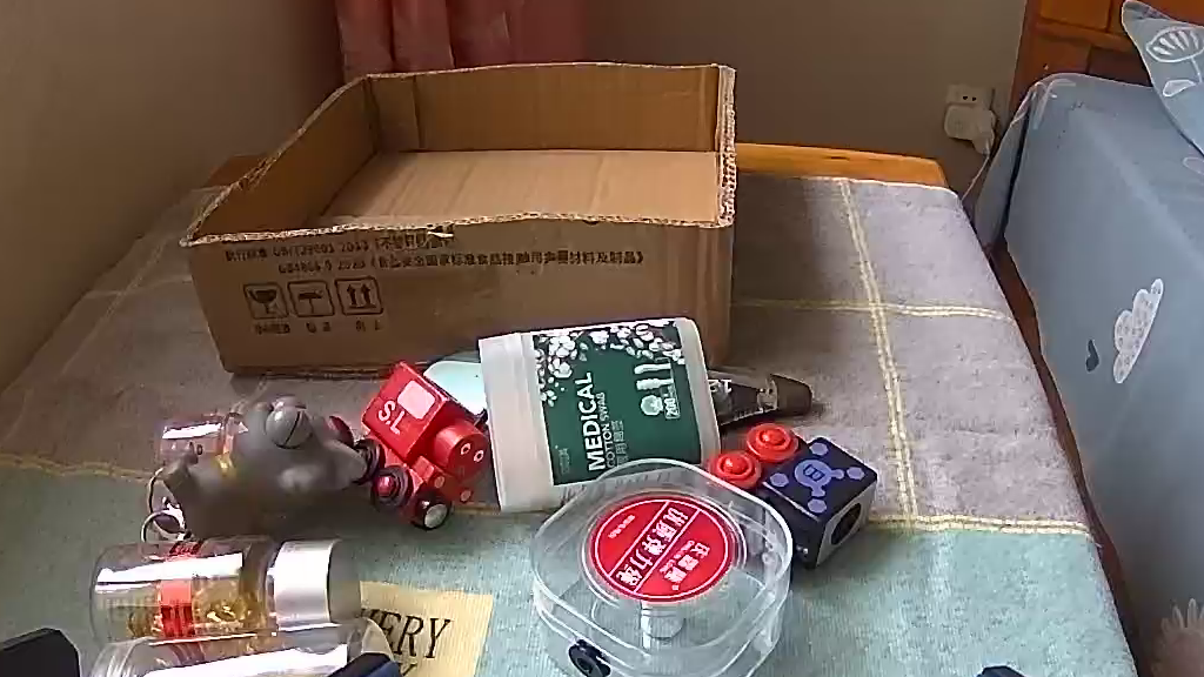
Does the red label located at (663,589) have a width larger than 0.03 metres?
yes
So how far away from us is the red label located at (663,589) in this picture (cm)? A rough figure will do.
approx. 26 centimetres
